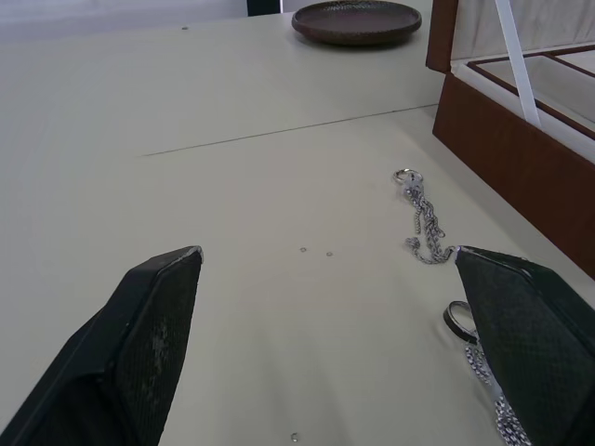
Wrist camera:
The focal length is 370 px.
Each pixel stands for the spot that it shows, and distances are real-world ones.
For the log: distance between pixel 409,301 and pixel 396,255?
The distance from pixel 409,301 to pixel 396,255 is 3.1 cm.
Report the depth value at pixel 579,209.
The camera sees pixel 579,209 at a depth of 18.9 cm.
Does the gap between the lens and pixel 409,301 exceed 30 cm? (yes/no)
No
pixel 389,370 or pixel 529,124 nearer to camera
From the camera's viewpoint, the closer of pixel 389,370 and pixel 529,124 is pixel 389,370.
Please report the distance between the lens and pixel 165,168.
The range from the camera to pixel 165,168 is 28.2 cm.
How far from the camera would you say pixel 167,256 is?
The camera sees pixel 167,256 at a depth of 8.5 cm.
Estimate depth: pixel 396,255.
The distance between the lens and pixel 396,255 is 20.5 cm.
Checking: how far is pixel 529,124 from pixel 165,168?
Taking depth into account, pixel 529,124 and pixel 165,168 are 24.8 cm apart.
